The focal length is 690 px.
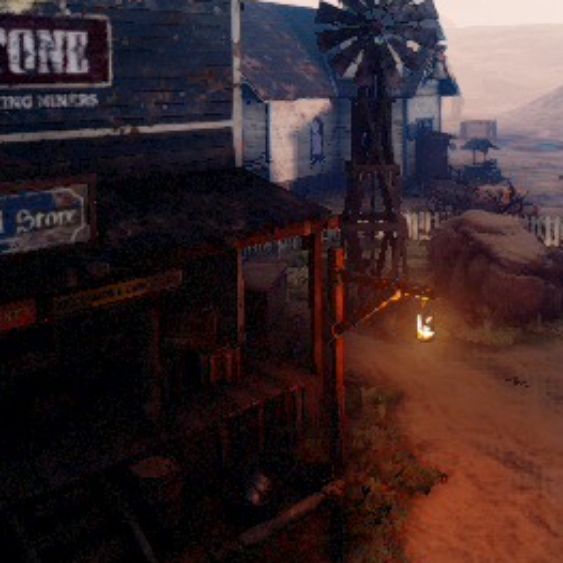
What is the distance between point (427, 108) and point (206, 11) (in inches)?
1027

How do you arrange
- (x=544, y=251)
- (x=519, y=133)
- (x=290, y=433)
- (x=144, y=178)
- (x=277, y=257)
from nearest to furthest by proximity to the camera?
(x=144, y=178), (x=290, y=433), (x=544, y=251), (x=277, y=257), (x=519, y=133)

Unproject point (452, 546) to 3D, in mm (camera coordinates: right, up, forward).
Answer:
(2110, -3168, 9462)

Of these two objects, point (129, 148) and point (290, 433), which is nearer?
point (129, 148)

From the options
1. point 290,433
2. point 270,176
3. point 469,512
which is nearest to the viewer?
point 469,512

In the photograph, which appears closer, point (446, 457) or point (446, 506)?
point (446, 506)

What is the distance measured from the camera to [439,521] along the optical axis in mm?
9950

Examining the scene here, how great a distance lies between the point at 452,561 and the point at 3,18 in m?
9.01

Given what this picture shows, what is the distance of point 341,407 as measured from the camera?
10.6m

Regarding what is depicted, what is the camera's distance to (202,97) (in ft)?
36.9

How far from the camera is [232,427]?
10.7 m

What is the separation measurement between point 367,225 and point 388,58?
3892 mm

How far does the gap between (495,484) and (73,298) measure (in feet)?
21.6

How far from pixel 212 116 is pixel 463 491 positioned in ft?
22.5

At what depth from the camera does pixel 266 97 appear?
30.1 meters

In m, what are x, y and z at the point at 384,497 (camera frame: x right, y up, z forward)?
(1.37, -2.80, 10.13)

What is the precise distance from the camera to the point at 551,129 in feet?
216

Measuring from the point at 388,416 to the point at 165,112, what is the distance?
20.9ft

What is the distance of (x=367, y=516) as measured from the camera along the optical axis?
977 cm

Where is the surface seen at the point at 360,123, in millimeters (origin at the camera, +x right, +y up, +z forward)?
(1857, 3736, 15698)

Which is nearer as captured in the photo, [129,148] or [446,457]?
[129,148]

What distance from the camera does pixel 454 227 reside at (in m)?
19.6

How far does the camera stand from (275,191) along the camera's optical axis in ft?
36.5
